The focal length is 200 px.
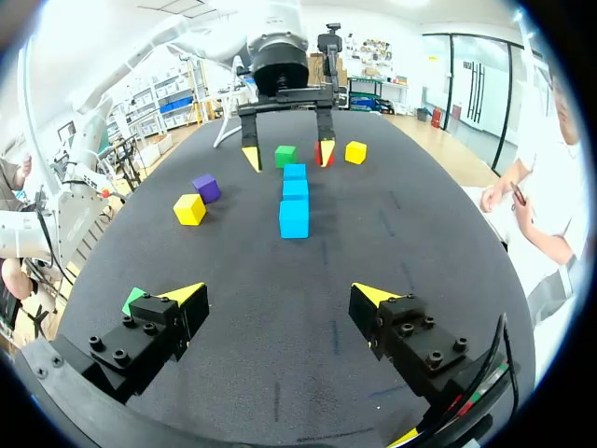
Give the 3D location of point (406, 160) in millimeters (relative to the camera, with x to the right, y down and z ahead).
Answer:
(250, -118, 342)

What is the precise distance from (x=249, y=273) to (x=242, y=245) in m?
0.038

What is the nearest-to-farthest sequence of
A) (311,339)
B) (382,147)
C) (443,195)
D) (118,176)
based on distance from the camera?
(311,339) → (443,195) → (382,147) → (118,176)

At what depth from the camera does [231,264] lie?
0.646ft

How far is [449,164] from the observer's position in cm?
178.1

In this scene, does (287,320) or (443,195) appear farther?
(443,195)

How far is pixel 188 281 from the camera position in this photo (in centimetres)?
18.2

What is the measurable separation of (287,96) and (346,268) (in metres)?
0.226

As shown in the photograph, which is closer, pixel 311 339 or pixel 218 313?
pixel 311 339

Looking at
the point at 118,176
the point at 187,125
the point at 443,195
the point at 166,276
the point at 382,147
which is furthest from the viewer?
the point at 187,125

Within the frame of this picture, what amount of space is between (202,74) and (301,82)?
4.419 meters

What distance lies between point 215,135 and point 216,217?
1.237ft

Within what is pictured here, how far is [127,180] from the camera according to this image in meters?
1.226

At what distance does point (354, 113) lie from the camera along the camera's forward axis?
604 millimetres

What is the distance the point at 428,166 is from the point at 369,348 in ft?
1.214

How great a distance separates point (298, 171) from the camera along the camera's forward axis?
0.267 metres

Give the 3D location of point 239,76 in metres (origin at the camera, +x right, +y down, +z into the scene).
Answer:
(-0.071, -0.218, 0.242)

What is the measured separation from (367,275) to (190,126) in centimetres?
454.6

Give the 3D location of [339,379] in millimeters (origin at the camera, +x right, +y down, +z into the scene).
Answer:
(41, 123, 107)

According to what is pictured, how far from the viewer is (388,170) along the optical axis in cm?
31.2

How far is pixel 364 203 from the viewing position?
25.1cm

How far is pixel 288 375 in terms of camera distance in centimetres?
11.4

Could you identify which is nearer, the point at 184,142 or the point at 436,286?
the point at 436,286
